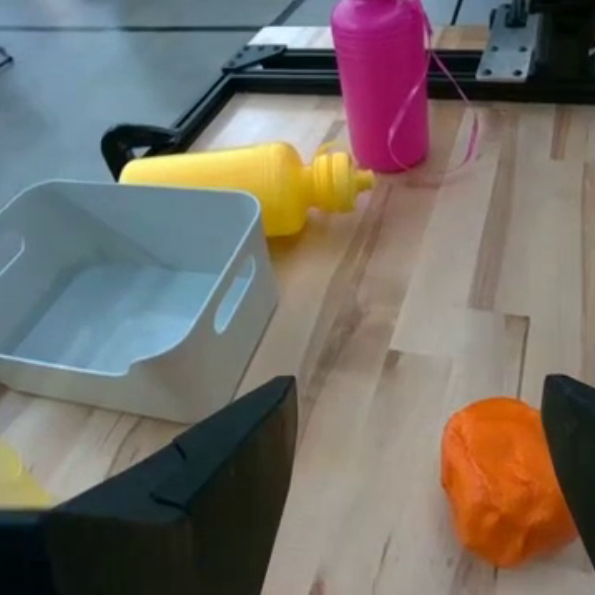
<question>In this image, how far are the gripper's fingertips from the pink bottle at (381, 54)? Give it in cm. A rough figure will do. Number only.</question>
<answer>36</answer>
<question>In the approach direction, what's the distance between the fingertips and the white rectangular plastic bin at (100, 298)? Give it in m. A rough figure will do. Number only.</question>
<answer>0.29</answer>
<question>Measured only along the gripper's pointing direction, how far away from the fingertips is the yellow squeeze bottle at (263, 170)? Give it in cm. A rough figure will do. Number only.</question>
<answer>31</answer>
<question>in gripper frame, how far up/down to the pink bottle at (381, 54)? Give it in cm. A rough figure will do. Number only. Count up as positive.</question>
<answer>9</answer>
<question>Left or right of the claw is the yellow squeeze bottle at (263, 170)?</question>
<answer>left</answer>
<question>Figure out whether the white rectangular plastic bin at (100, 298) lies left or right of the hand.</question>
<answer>left</answer>
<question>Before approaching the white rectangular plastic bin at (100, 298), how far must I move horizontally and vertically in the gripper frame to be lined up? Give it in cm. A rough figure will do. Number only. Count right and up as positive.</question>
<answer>-22, -8</answer>
